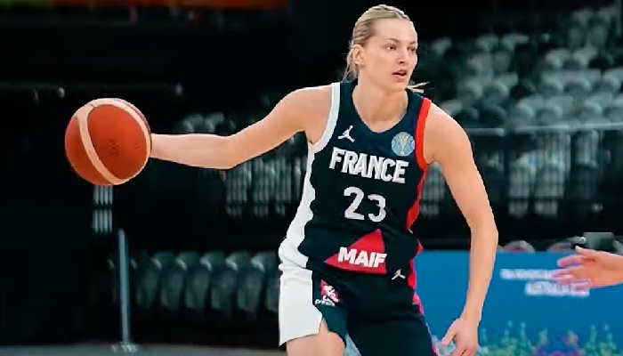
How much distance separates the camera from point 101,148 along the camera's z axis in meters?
8.62

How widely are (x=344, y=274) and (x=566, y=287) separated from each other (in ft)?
18.1

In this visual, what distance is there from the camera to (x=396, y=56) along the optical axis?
798cm

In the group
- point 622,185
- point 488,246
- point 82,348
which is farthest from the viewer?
point 82,348

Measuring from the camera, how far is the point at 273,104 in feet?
74.3

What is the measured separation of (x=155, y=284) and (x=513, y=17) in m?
6.67

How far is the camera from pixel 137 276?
2034 centimetres

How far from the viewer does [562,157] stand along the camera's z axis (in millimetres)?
17234

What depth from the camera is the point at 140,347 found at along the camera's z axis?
65.3 feet

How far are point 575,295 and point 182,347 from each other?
709cm

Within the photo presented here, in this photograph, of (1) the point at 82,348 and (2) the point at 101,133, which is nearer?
(2) the point at 101,133

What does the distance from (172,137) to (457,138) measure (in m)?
1.18

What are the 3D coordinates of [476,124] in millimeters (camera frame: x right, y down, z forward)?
(1308, -427, 19187)

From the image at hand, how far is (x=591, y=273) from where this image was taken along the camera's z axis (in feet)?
27.8

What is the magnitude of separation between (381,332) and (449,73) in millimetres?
14545

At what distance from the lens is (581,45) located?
2320 centimetres

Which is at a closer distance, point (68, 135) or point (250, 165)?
point (68, 135)

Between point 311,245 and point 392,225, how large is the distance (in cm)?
28

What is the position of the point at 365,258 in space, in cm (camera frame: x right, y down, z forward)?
(18, 27, 808)

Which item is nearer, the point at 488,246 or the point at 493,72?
the point at 488,246

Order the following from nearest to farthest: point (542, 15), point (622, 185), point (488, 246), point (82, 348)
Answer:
1. point (488, 246)
2. point (622, 185)
3. point (82, 348)
4. point (542, 15)

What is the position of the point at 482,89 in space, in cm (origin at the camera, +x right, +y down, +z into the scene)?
(153, -79, 2169)

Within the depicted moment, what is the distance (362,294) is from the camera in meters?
8.10
